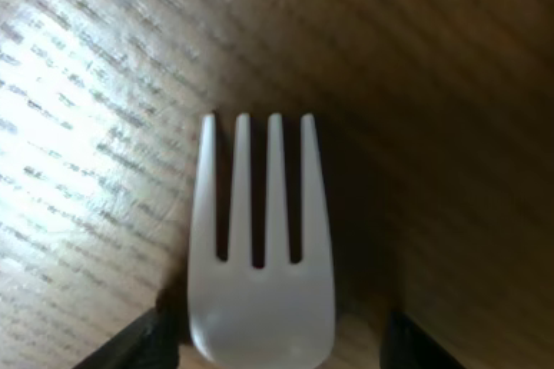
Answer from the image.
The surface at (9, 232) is 0 mm above the table.
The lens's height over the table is 71 mm.
